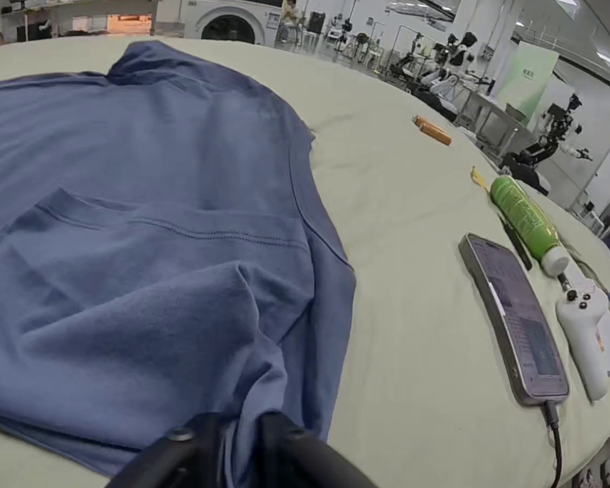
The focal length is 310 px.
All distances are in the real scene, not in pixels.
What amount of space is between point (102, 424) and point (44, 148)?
0.842ft

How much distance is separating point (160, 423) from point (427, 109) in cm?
107.7

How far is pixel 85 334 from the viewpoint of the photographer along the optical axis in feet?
0.282

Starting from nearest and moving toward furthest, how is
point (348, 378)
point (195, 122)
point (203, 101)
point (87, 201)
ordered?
point (348, 378) → point (87, 201) → point (195, 122) → point (203, 101)

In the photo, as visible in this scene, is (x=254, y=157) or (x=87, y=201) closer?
(x=87, y=201)

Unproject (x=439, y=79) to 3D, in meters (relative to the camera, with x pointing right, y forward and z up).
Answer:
(2.203, 4.203, 2.595)

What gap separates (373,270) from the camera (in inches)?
8.20

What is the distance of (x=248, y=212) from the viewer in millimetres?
201

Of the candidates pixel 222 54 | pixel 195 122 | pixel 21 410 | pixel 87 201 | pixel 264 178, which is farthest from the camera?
pixel 222 54

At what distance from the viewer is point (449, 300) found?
0.217 m

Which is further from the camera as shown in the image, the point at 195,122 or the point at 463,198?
the point at 463,198

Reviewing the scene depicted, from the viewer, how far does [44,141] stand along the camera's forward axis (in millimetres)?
207

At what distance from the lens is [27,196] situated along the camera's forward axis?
156 mm

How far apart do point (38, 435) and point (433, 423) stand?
0.195 meters

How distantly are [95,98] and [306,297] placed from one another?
0.352m

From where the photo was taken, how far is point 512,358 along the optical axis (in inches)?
7.55

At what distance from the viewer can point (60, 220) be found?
0.494 ft

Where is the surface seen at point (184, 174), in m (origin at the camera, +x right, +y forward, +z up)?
(-0.091, 0.220, 0.056)

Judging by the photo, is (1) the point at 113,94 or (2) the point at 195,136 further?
(1) the point at 113,94

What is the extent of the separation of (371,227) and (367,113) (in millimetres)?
366

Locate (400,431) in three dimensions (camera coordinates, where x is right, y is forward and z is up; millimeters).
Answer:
(53, 133, -92)

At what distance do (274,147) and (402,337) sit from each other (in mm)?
204

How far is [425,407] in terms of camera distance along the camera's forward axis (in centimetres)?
14.8
